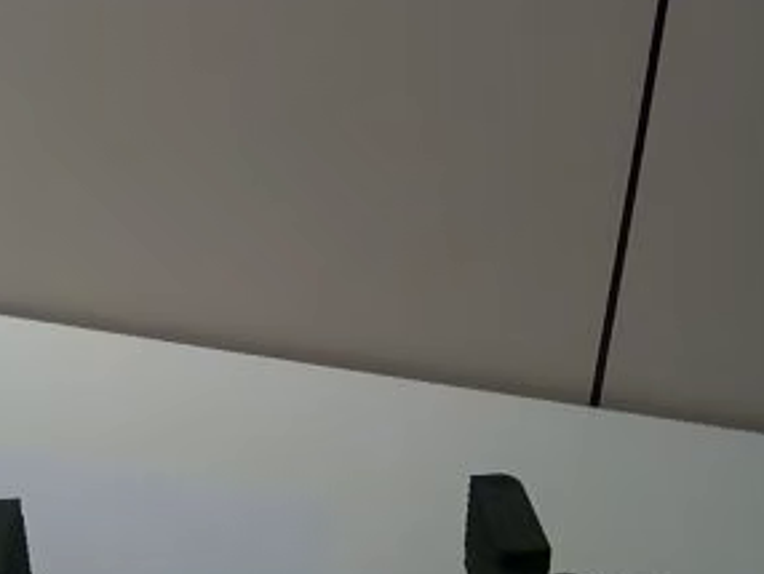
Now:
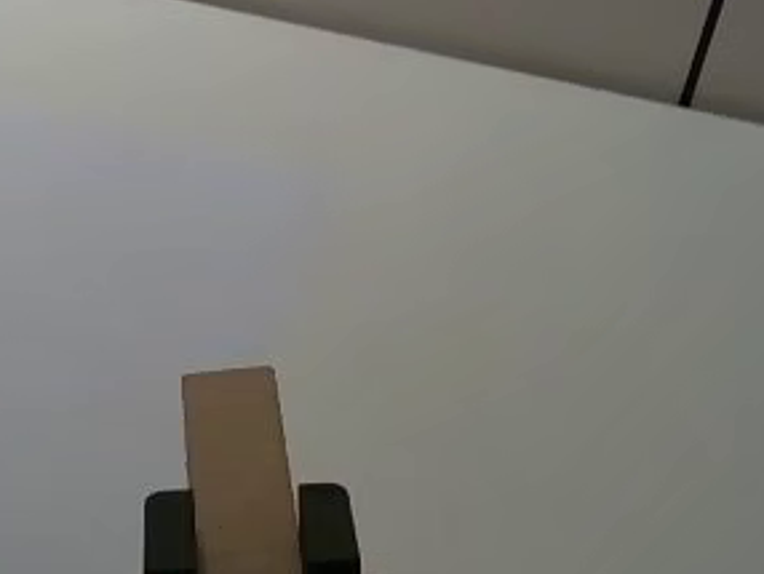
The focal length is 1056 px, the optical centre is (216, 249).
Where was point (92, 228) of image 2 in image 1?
[116, 570]
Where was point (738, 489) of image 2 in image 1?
out of view
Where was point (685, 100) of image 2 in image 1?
[594, 400]
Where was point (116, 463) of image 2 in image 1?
out of view
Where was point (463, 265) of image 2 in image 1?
out of view
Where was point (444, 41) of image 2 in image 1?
[387, 361]
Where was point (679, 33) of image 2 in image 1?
[583, 345]
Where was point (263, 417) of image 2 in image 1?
out of view
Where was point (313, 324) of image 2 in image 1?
out of view
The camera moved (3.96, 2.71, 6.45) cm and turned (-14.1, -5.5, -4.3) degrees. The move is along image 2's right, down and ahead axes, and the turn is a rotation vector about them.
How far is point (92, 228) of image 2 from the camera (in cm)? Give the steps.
In image 1: (116, 570)
Lens distortion: small
With the camera's turn undone = (116, 570) rotated by (14.1, 5.5, 4.3) degrees = (207, 296)
Parallax in x = 207 − 92 = 115 px
Pixels from centre = 207 − 216 = -9 px
Depth = (focal length × move right − pixels from centre × move ahead) ÷ parallax = (1056 × 3.96 − (-9) × 6.45) ÷ 115 = (4181.76 − (-58.05)) ÷ 115 = 4239.81 ÷ 115 = 36.9 cm
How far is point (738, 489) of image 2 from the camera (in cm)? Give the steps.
In image 1: out of view, so can't triangulate
Estimated depth ≈ 28.7 cm
